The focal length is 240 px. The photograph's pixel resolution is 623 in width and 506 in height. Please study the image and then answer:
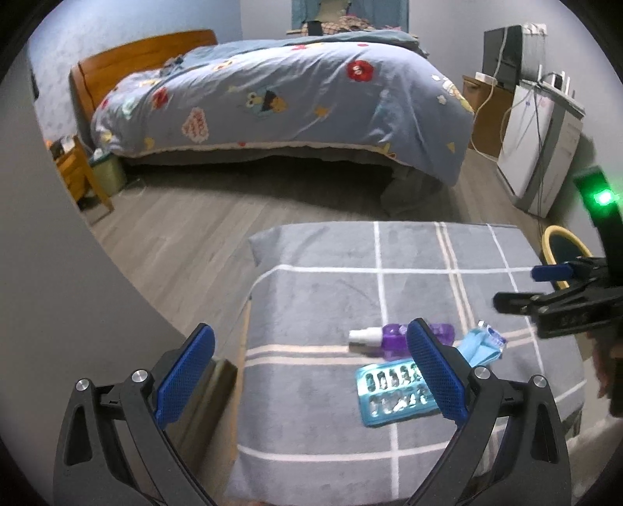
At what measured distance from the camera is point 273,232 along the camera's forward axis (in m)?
0.402

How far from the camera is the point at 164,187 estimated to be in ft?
3.292

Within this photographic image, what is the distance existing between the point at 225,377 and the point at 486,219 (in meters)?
1.004

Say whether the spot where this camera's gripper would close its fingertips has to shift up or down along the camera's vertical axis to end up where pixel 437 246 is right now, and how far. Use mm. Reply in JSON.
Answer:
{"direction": "up", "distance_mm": 52}

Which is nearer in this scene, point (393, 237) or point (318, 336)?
point (318, 336)

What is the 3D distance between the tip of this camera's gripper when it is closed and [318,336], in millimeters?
158

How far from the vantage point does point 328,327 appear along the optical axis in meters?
0.283

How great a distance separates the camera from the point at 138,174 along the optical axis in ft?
3.855

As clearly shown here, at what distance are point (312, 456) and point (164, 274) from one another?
26.38 inches

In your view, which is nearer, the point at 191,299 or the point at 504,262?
the point at 504,262

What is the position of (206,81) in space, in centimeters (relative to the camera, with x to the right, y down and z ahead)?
(-40.1, -67.1, 66.6)

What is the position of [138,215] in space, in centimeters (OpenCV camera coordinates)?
(-79.5, -19.2, 87.6)

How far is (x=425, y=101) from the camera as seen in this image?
50.3cm

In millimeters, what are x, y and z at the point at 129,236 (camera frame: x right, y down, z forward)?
(-759, -85, 782)

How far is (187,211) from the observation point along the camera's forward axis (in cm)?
84.6

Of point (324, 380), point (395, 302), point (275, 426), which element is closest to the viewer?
point (275, 426)

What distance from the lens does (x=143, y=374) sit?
0.205ft

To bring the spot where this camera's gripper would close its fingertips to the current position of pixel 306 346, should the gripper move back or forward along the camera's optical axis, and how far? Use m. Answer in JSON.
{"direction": "forward", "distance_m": 0.137}

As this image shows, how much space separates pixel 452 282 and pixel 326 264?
0.642 ft

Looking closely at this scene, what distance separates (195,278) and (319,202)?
0.481 meters

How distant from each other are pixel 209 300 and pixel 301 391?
1.432 ft

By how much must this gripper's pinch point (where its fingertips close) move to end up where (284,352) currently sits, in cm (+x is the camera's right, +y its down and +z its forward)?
(-3.1, 7.6, 13.2)

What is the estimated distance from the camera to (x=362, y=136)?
636 mm

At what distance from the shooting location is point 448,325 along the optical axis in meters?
0.246

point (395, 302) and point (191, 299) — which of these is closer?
point (395, 302)

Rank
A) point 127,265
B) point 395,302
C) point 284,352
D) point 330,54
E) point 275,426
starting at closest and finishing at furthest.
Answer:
point 275,426 → point 284,352 → point 395,302 → point 330,54 → point 127,265

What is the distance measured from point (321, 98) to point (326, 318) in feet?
2.086
